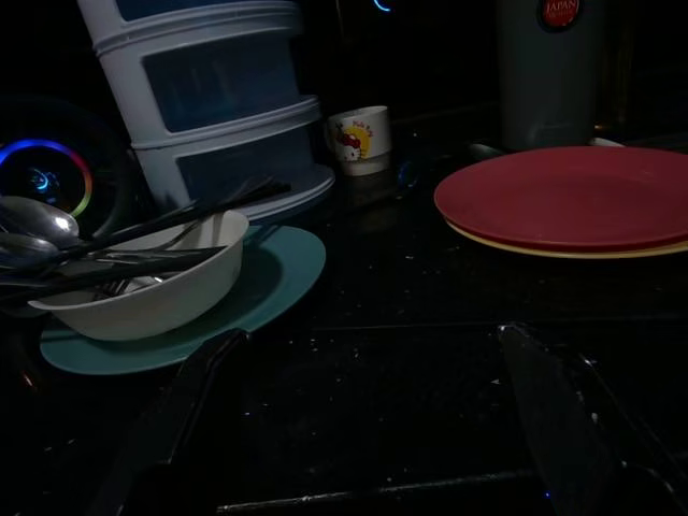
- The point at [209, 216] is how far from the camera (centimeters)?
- About 39.2 centimeters from the camera.
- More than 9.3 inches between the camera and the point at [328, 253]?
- yes
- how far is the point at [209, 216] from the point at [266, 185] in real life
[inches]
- About 2.4 inches.
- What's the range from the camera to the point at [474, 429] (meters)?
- I'd estimate 0.197 meters.
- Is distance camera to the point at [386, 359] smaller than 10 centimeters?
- no
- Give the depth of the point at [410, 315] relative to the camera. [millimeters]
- 288 millimeters.
